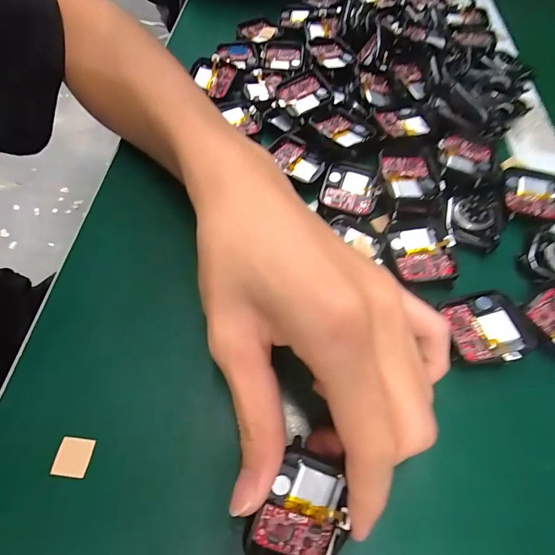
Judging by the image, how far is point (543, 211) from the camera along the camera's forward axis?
8.32 inches

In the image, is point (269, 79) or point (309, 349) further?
point (269, 79)

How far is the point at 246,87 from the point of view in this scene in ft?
0.90

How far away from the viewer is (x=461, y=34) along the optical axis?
31.4 cm

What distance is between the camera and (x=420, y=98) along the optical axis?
9.89 inches

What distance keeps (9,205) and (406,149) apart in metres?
1.45

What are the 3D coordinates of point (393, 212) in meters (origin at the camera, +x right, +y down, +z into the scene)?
(0.075, -0.041, 0.211)

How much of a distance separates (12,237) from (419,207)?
1373mm

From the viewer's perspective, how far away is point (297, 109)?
0.830 ft

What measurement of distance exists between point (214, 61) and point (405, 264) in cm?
23.3

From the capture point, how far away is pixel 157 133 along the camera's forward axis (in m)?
0.19

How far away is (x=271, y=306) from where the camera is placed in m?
0.12

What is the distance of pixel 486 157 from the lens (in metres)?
0.22

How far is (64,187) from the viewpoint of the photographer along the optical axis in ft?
4.04

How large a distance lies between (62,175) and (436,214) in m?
1.45

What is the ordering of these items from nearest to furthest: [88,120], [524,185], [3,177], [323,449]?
[323,449] < [524,185] < [3,177] < [88,120]

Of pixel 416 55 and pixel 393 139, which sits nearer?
pixel 393 139

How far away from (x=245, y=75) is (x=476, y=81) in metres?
0.19

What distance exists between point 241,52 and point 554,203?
27.5cm

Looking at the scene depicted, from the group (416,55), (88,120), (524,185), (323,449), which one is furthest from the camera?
(88,120)

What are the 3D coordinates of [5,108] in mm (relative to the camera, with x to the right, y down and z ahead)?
(-179, -111, 216)

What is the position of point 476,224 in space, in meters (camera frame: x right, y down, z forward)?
(0.123, -0.033, 0.203)
